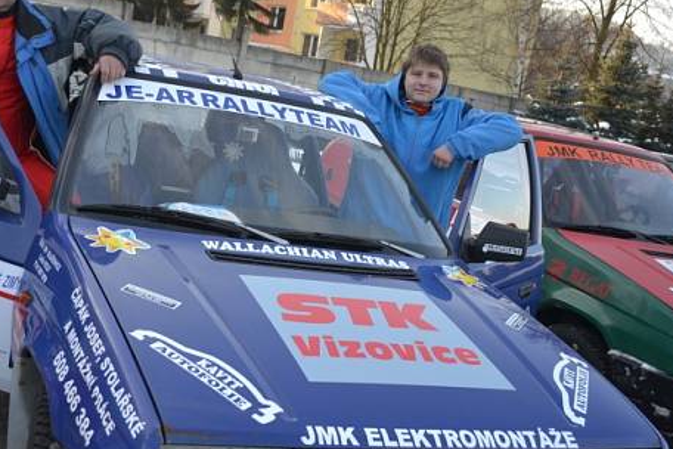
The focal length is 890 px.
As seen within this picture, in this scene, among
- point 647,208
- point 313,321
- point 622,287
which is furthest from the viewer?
point 647,208

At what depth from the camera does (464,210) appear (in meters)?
4.92

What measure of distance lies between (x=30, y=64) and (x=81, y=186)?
2.92 feet

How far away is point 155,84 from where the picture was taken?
352 centimetres

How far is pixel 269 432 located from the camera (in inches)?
80.8

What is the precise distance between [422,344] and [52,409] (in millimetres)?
1062

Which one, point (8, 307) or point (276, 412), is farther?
point (8, 307)

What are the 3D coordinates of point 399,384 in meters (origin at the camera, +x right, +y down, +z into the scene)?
(0.16, 0.42, 2.35)

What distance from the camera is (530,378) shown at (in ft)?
8.59

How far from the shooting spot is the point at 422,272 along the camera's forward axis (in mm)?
3183

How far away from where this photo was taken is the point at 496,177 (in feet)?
17.6

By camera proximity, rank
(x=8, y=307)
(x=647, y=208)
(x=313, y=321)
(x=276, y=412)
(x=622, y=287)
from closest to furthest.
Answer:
(x=276, y=412)
(x=313, y=321)
(x=8, y=307)
(x=622, y=287)
(x=647, y=208)

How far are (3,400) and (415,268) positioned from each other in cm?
225

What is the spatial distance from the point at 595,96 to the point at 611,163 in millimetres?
19196

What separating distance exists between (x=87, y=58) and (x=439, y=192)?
1.97 meters

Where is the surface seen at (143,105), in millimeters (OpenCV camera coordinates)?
(-743, -459, 3400)

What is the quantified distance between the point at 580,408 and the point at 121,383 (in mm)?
1303

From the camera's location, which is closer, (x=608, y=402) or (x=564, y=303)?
(x=608, y=402)

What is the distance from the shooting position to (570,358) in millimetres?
2911

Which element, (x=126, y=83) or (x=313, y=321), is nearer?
(x=313, y=321)

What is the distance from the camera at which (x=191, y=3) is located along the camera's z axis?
145 ft

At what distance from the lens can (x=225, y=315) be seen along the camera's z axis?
2462mm

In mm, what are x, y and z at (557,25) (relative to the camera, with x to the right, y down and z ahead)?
(8158, -7377, 34618)
